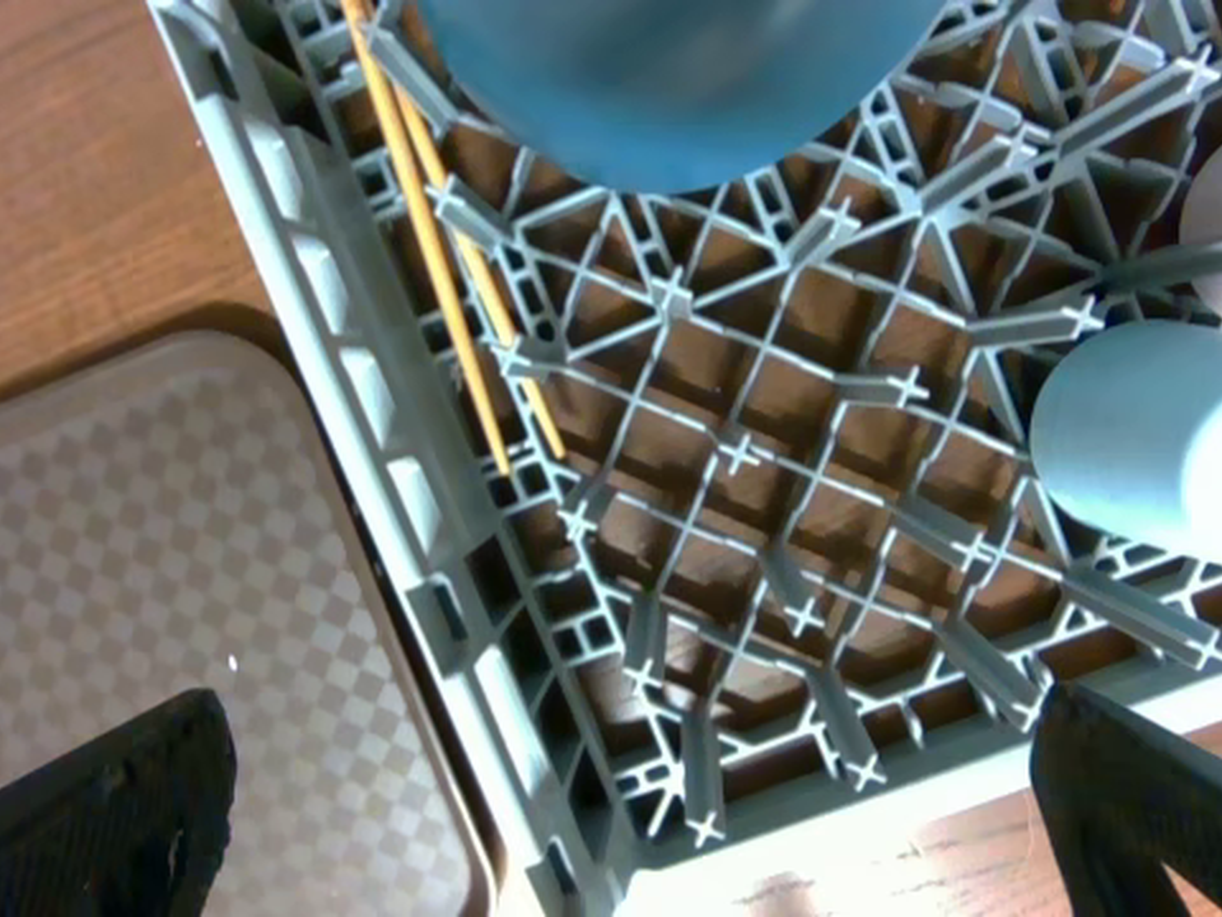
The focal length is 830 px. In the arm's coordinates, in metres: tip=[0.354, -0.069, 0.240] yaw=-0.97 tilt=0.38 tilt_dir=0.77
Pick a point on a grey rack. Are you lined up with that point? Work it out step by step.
Grey rack: pixel (1088, 103)
Where the gripper would land: (657, 511)
Error right in the picture ≈ 0.158 m
Error up in the picture ≈ 0.155 m
Picture right, in the arm's axes = (cos(yaw), sin(yaw)) = (cos(-0.97), sin(-0.97)) = (0.565, -0.825)
Picture up, in the arm's axes = (-sin(yaw), cos(yaw)) = (0.825, 0.565)
Move = error right × picture right + error up × picture up = 0.158 × (0.565, -0.825) + 0.155 × (0.825, 0.565) = (0.217, -0.043) m
Target = tip + move = (0.354, -0.069) + (0.217, -0.043) = (0.571, -0.112) m
Length of the move = √(0.217² + (-0.043)²) = 0.221 m
Lined up (within 0.02 m)? 0.221 ≥ 0.02, so no
